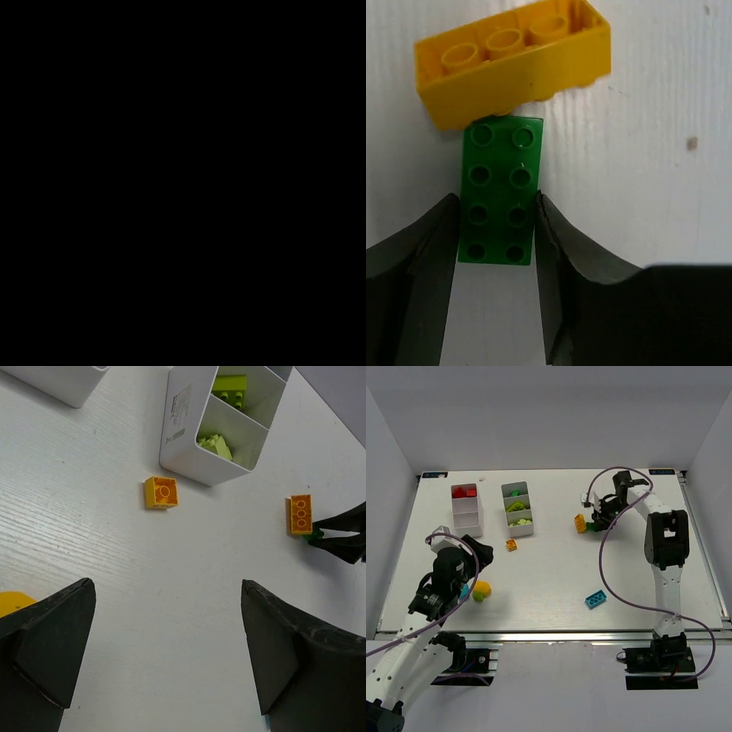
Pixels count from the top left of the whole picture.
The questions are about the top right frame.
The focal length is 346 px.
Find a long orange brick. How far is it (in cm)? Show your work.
Pixel: (511, 57)
Edge pixels: (419, 93), (609, 27)
Apparent size = √((609 - 419)² + (93 - 27)²) = 201 px
Physical size ≈ 6.4 cm
Depth = focal length · physical size / apparent size = 346 · 6.4 / 201 = 11.0 cm
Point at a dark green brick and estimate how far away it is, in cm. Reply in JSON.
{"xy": [501, 178], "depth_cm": 13.5}
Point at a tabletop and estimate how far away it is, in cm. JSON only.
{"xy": [687, 238], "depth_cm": 15.8}
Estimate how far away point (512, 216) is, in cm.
13.9
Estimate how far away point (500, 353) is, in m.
0.166
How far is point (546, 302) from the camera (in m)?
0.110
